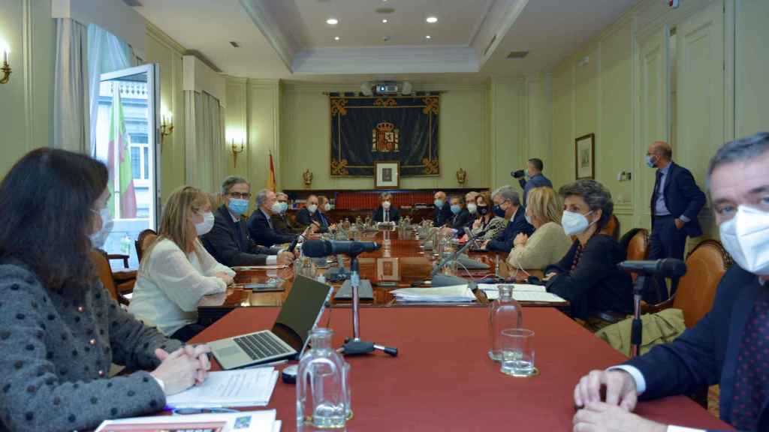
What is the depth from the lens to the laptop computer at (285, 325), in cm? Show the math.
Edge pixels: (221, 369), (331, 286)
Physical size parallel to the image plane ≈ 35.1 cm
Size in the image = sqrt((331 - 221)^2 + (369 - 286)^2) = 138 px
Focal length ≈ 560 px
Depth = focal length * physical size / size in the image = 560 * 35.1 / 138 = 142.4 cm
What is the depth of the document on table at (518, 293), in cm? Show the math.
Edge pixels: (477, 284), (565, 301)
Physical size parallel to the image plane ≈ 36.1 cm
Size in the image = sqrt((565 - 477)^2 + (301 - 284)^2) = 90 px
Depth = focal length * physical size / size in the image = 560 * 36.1 / 90 = 224.6 cm
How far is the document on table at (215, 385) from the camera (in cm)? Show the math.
Edge pixels: (167, 396), (274, 390)
Physical size parallel to the image plane ≈ 21.4 cm
Size in the image = sqrt((274 - 167)^2 + (396 - 390)^2) = 107 px
Depth = focal length * physical size / size in the image = 560 * 21.4 / 107 = 112.0 cm
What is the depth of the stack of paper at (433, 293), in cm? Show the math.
Edge pixels: (392, 294), (474, 293)
Physical size parallel to the image plane ≈ 31.5 cm
Size in the image = sqrt((474 - 392)^2 + (294 - 293)^2) = 82 px
Depth = focal length * physical size / size in the image = 560 * 31.5 / 82 = 215.1 cm
